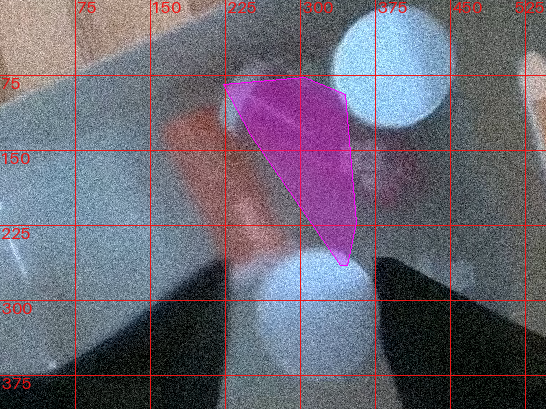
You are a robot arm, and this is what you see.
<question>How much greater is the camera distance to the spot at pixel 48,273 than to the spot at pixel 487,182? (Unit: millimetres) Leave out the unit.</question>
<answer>48</answer>
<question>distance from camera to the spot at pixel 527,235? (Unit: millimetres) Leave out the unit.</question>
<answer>158</answer>
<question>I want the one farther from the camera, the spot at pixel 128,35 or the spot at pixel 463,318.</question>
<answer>spot at pixel 128,35</answer>
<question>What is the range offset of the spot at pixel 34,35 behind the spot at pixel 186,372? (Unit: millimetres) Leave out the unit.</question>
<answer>133</answer>
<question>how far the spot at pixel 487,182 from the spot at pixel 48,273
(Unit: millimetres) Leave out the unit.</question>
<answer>181</answer>
